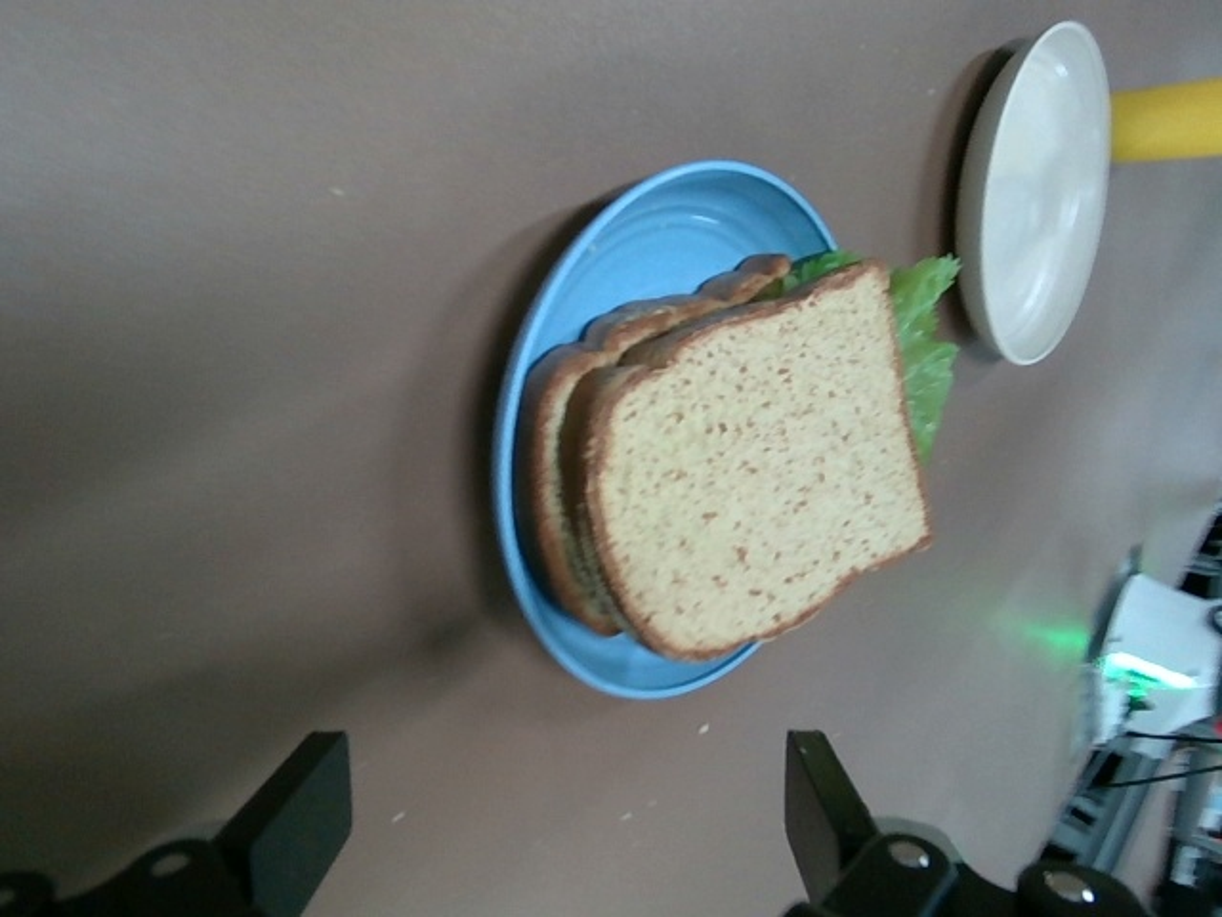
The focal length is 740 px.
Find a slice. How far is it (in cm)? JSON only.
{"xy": [749, 472], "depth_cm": 24.8}
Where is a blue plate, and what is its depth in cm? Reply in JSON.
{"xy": [697, 218], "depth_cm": 26.4}
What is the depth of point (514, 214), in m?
0.226
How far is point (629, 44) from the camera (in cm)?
24.2
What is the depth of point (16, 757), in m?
0.165
